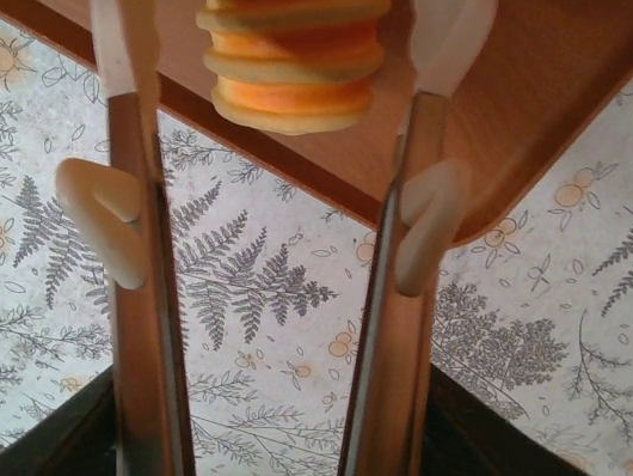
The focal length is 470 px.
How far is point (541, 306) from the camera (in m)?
0.238
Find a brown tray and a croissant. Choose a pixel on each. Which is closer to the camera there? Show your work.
Brown tray: at (560, 52), depth ≈ 18.0 cm
Croissant: at (297, 2), depth ≈ 13.5 cm
Compare the depths: 13.5 < 18.0
Answer: croissant
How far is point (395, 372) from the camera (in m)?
0.070
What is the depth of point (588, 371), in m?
0.257
